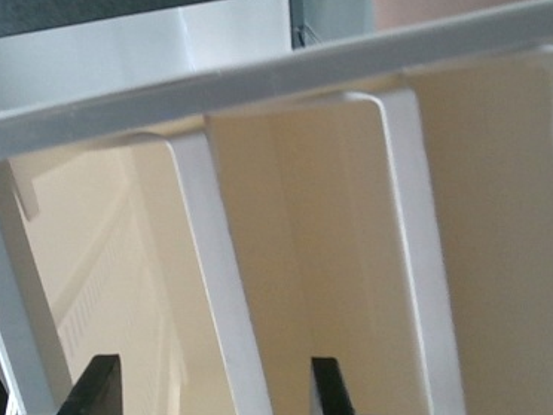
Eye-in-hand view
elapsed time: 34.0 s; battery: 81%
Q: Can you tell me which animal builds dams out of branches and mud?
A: A beaver.
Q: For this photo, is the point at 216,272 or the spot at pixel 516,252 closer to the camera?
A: The point at 216,272
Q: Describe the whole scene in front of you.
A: My view is tilted and a little blurry, looking into a row of empty-looking cream-coloured compartments. Light grey dividers separate them and meet a long grey rim that slants across the upper part of the view. Two dark fingertips poke in from below, and a pale surface and a dark area show beyond the rim.
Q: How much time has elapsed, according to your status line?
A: The elapsed time is 34.0 s.
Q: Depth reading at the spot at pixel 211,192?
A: 17.8 cm
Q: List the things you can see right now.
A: I can see pale cream compartments split by light grey dividers, a grey bar across the top, and two dark gripper fingertips.
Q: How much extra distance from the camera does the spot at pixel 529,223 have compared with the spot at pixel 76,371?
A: 3.1 cm
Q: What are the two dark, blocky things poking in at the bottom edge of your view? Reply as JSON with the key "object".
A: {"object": "gripper fingers"}
